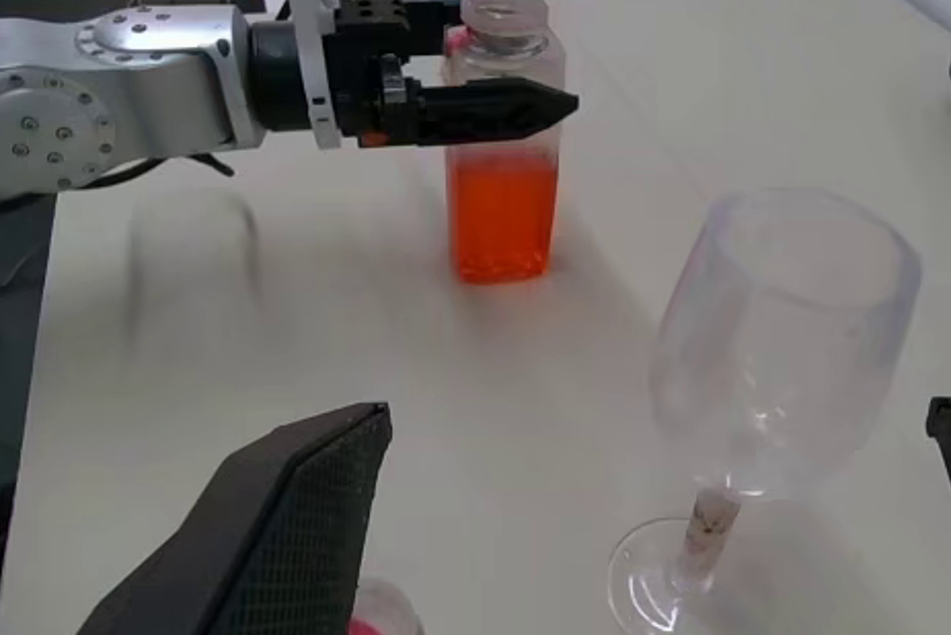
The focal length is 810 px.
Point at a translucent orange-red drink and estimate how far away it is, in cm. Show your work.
Pixel: (502, 192)
Opposite edges: (450, 215), (553, 215)
Apparent size = 553 - 450 = 103 px
Physical size ~ 5.3 cm
Depth = focal length * physical size / apparent size = 810 * 5.3 / 103 = 41.7 cm
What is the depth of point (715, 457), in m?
0.23
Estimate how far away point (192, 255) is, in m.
0.44
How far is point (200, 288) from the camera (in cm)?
42.2
